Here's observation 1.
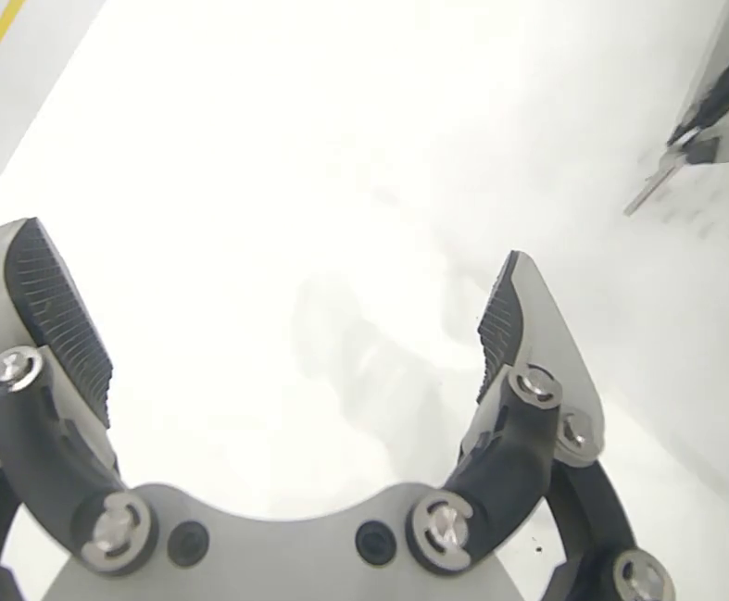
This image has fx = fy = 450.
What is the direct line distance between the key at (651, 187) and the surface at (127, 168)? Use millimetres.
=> 290 millimeters.
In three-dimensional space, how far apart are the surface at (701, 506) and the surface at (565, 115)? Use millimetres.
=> 173 millimeters.
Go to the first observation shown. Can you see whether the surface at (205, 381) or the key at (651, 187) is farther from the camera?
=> The surface at (205, 381).
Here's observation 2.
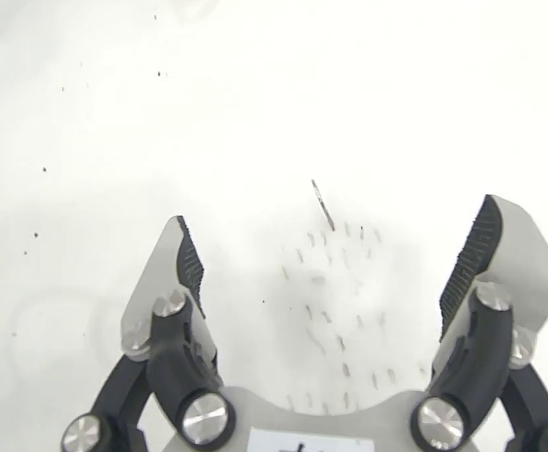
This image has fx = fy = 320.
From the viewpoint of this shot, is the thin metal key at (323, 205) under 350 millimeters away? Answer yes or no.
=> Yes.
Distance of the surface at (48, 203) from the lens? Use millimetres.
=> 208 millimeters.
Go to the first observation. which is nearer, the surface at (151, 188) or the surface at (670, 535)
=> The surface at (670, 535).
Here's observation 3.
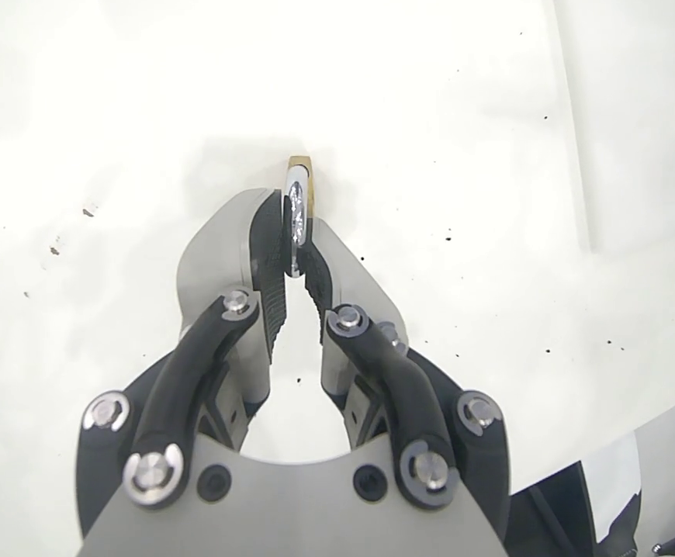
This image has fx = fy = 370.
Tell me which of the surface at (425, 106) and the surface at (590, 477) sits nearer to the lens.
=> The surface at (425, 106).
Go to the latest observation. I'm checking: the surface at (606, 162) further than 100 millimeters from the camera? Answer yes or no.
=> Yes.
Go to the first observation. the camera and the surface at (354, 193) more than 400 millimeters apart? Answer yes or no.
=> No.
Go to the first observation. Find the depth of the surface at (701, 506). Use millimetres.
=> 202 millimeters.
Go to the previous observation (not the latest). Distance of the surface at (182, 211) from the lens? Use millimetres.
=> 193 millimeters.
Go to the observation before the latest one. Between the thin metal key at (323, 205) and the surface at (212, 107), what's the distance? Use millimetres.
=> 95 millimeters.
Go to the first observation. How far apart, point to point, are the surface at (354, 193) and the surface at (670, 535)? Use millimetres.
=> 202 millimeters.
